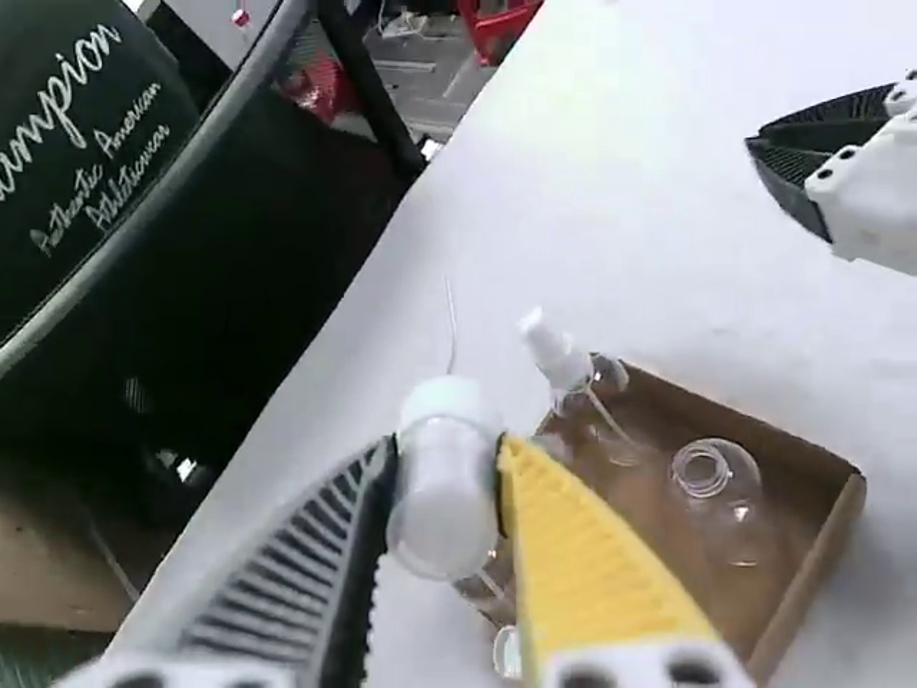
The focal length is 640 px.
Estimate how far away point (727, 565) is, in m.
0.346
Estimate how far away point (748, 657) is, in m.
0.318
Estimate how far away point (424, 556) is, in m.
0.116
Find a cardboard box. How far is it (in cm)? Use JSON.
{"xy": [755, 605], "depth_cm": 33.0}
